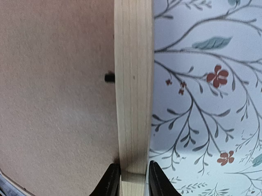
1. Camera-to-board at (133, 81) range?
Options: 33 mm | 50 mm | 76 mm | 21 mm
76 mm
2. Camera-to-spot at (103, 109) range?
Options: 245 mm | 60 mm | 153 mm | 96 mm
96 mm
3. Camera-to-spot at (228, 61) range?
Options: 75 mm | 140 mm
75 mm
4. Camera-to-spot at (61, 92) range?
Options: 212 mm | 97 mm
97 mm
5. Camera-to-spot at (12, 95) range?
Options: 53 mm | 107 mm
107 mm
